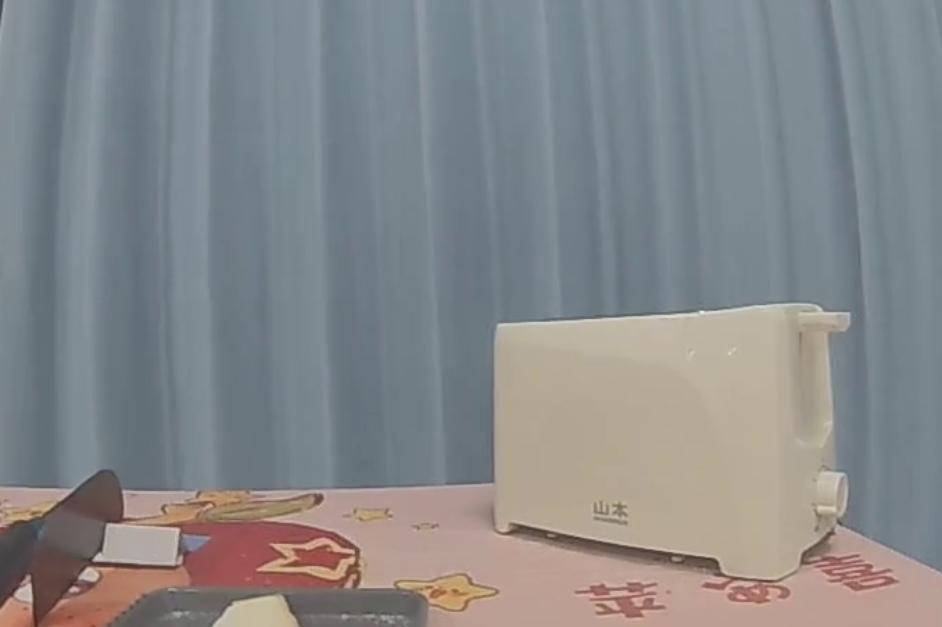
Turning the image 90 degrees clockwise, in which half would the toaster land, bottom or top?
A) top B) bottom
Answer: B
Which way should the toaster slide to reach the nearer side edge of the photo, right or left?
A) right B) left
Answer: A
